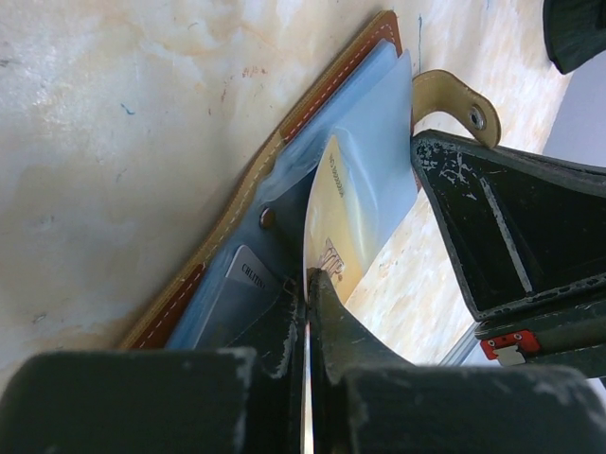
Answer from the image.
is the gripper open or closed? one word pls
closed

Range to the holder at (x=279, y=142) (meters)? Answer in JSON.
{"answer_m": 0.121}

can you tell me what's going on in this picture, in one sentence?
a black gripper has its fingertips on a thin yellowish card at an open brown-edged card holder with a snap strap, lying on a stained cream surface.

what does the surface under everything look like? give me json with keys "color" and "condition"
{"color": "cream", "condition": "stained and marked"}

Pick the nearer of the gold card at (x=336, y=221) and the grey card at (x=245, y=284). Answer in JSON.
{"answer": "grey card"}

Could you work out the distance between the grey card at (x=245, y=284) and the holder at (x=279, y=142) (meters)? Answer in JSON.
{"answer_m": 0.045}

